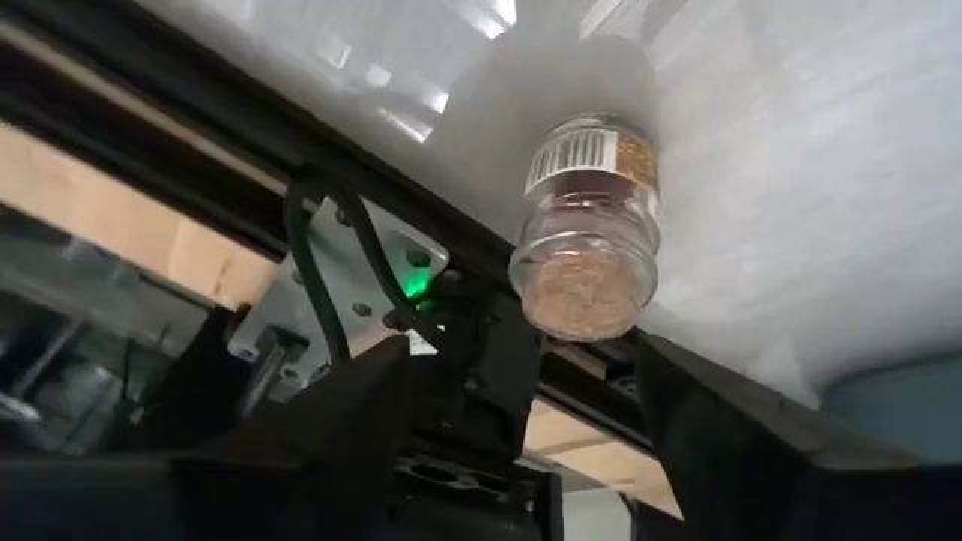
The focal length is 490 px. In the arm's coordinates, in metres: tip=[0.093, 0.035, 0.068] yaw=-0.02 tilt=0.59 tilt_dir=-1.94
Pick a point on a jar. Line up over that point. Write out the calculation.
Jar: pixel (582, 271)
Spot straight below the gripper: (545, 276)
Offset right in the picture: about 0.009 m
Offset up in the picture: about 0.004 m
Picture right, in the arm's axes = (cos(yaw), sin(yaw)) = (cos(-0.02), sin(-0.02)) = (1.000, -0.020)
Picture up, in the arm's axes = (-sin(yaw), cos(yaw)) = (0.020, 1.000)
Move = offset right * picture right + offset up * picture up = 0.009 * (1.000, -0.020) + 0.004 * (0.020, 1.000) = (0.009, 0.004) m
New position = tip + move = (0.093, 0.035) + (0.009, 0.004) = (0.102, 0.039) m
Distance to move = sqrt(0.009^2 + 0.004^2) = 0.010 m
Already lined up (within 0.02 m)? 0.010 < 0.02, so yes
